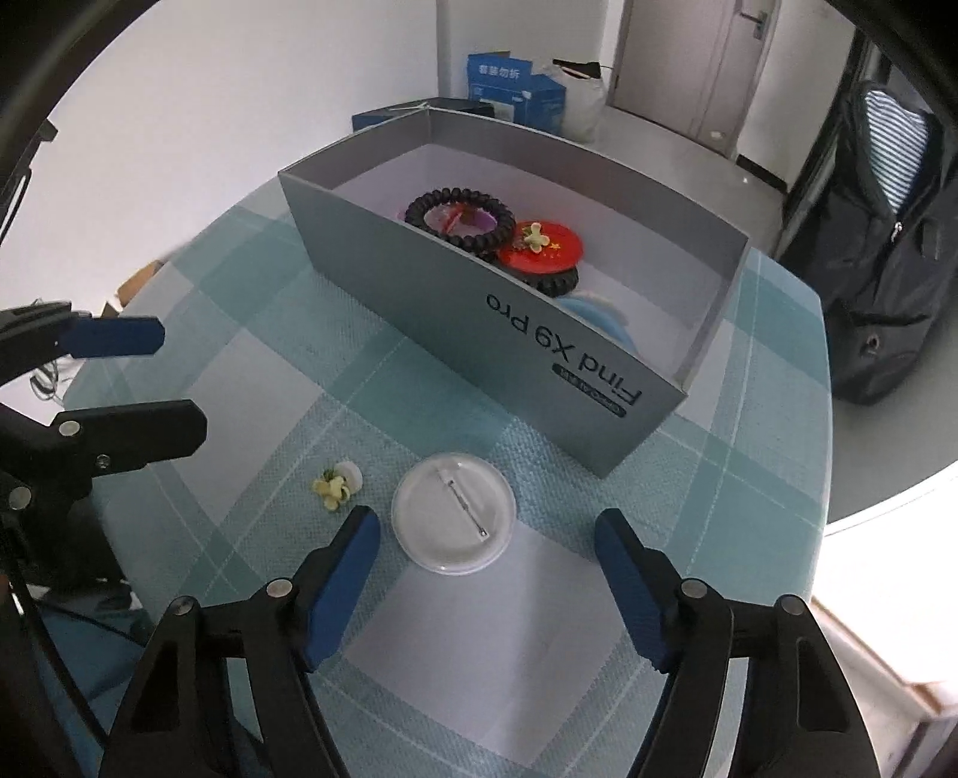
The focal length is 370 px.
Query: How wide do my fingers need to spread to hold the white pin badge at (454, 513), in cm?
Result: About 4.2 cm.
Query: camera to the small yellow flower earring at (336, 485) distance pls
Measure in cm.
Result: About 11.5 cm.
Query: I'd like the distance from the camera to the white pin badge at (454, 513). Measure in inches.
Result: About 4.7 in.
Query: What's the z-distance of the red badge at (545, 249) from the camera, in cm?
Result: About 15.7 cm.
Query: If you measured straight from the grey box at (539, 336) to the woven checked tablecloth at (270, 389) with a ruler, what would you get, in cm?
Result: About 11.9 cm.
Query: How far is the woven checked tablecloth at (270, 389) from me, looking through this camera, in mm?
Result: About 140 mm.
